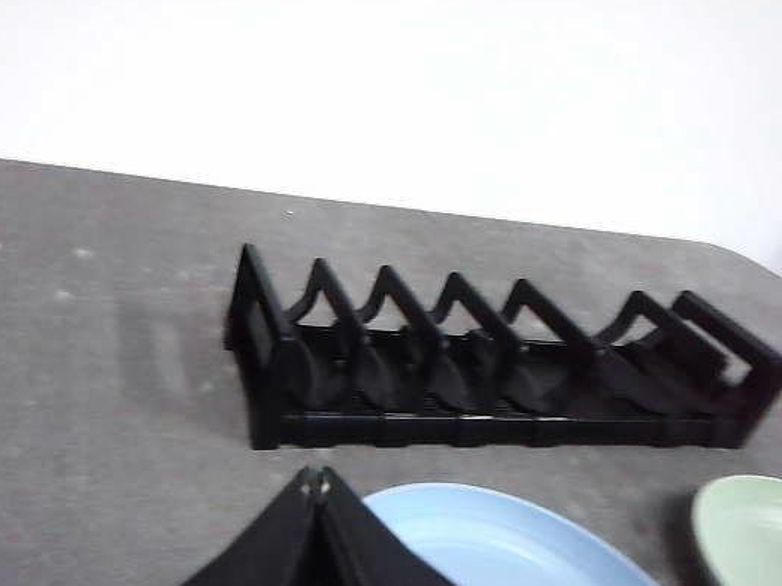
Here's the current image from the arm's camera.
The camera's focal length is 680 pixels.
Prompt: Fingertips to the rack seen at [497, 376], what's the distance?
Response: That's about 32.9 cm.

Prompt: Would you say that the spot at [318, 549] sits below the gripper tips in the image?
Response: Yes.

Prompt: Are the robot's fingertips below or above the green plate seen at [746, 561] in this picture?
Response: The robot's fingertips appear above the green plate seen at [746, 561] in the picture.

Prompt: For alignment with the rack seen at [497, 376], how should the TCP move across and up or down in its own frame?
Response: Move the gripper 11.8 cm right and 9.6 cm down.

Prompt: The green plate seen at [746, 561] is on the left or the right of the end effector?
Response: My answer: right.

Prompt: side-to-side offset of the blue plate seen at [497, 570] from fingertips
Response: Estimate: 9.5 cm right.

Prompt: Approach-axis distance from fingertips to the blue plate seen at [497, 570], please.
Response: The blue plate seen at [497, 570]: 17.9 cm.

